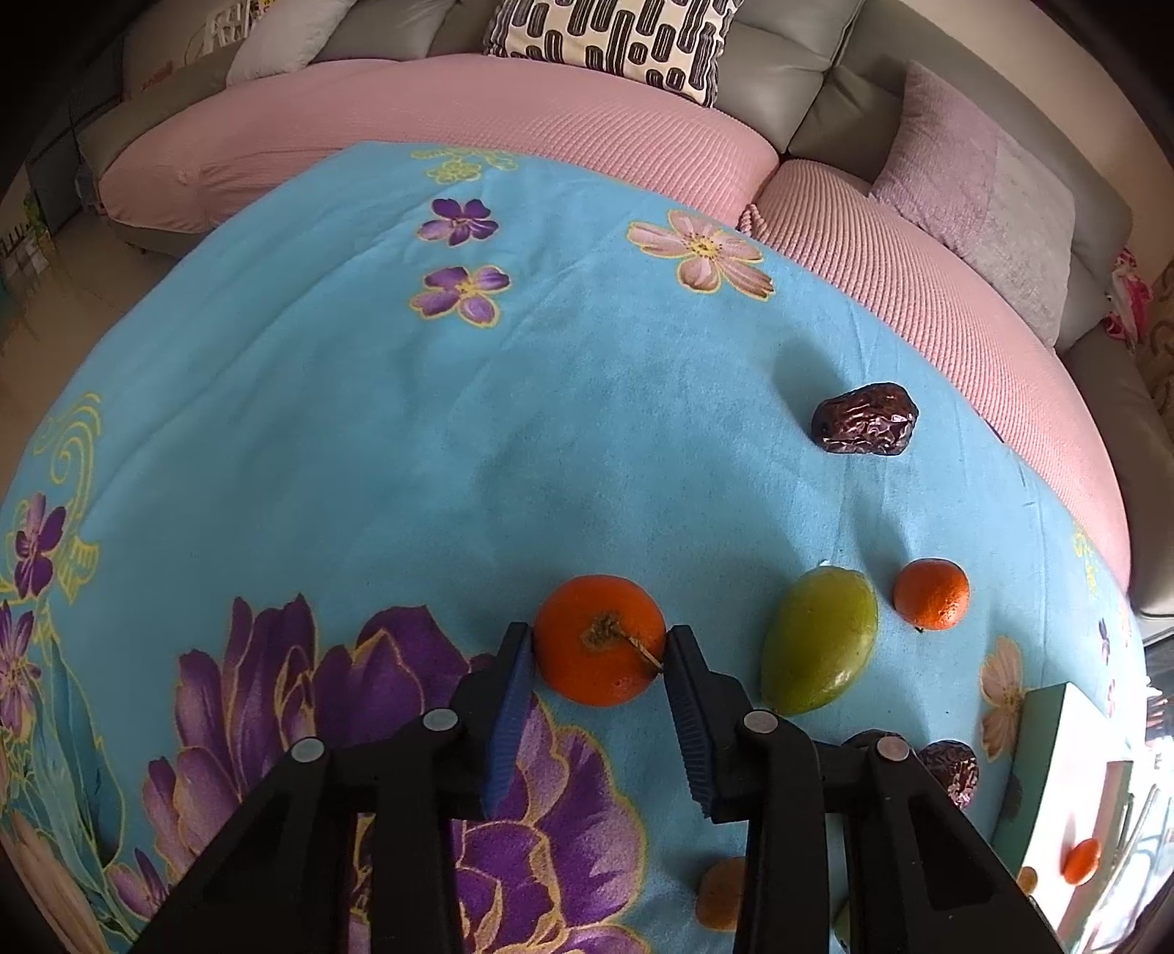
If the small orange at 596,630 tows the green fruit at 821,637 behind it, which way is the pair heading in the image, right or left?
left
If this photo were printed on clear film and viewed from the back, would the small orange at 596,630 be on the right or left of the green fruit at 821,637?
right
